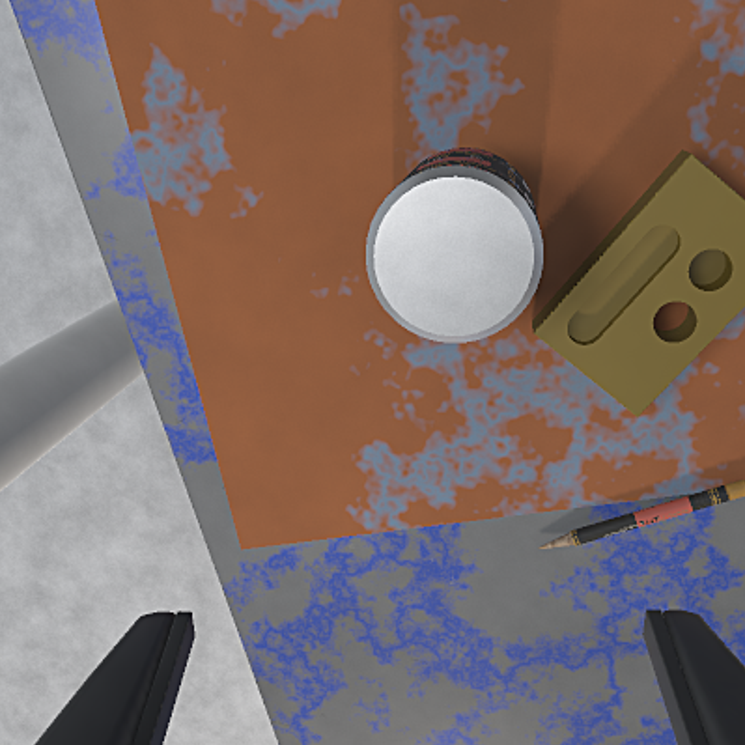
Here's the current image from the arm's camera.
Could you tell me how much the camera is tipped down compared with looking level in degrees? 71°.
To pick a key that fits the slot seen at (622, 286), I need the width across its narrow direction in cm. 1.8 cm.
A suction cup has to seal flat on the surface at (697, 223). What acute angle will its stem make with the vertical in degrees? 0°.
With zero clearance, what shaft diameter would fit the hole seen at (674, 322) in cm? 2.1 cm.
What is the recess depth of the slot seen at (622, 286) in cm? 0.7 cm.
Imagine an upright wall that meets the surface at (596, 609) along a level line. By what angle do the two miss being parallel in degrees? 90°.
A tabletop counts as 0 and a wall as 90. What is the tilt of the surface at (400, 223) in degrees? 0°.
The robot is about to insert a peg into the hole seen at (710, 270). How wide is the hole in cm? 2.1 cm.
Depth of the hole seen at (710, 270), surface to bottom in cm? 1.6 cm.
